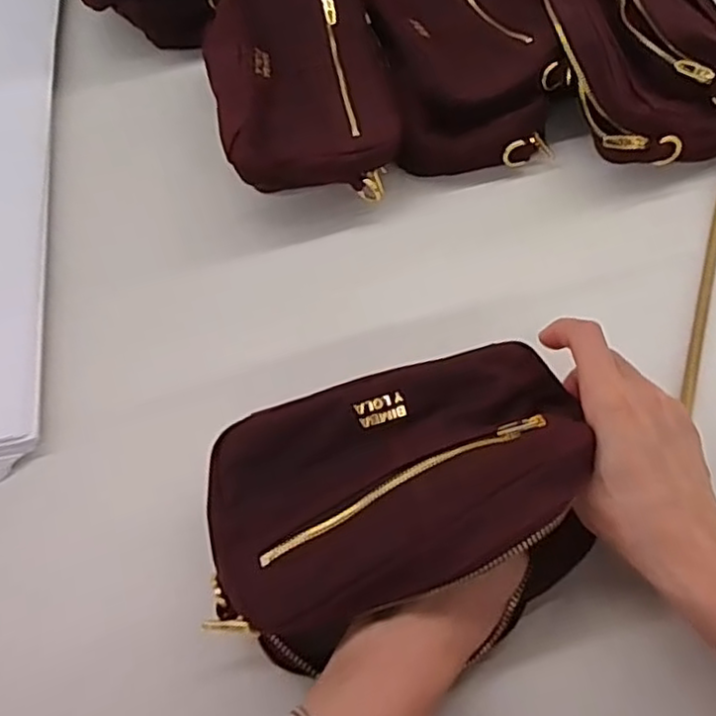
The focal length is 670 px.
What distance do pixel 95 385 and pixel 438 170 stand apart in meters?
0.290

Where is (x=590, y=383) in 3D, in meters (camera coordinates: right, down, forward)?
(0.119, 0.011, 0.343)

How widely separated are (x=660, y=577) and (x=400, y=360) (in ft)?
0.848

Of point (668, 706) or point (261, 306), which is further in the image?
point (261, 306)

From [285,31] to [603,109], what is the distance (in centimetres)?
25.4

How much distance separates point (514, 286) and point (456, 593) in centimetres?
25.4

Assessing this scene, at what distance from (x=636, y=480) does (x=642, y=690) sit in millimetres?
103

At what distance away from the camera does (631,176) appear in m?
0.480

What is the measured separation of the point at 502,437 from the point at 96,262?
33.4cm

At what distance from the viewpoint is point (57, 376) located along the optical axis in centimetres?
46.5

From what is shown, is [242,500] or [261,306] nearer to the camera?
[242,500]

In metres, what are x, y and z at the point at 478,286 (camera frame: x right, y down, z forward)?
(0.095, -0.059, 0.520)

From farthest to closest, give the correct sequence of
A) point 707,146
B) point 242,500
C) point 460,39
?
point 460,39 → point 707,146 → point 242,500

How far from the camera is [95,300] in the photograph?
1.619ft

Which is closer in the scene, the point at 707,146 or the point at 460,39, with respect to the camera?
the point at 707,146

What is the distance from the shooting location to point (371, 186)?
474 millimetres

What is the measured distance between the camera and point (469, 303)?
0.525 meters

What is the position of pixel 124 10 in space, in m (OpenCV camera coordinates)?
(-0.225, -0.334, 0.604)

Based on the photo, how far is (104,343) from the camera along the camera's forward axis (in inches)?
18.94

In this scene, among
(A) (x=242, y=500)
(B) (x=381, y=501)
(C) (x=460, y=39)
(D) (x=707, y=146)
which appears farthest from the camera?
(C) (x=460, y=39)

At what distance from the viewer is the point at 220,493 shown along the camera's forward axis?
1.211 feet

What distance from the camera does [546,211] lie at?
1.638ft

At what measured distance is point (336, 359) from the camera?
20.56 inches
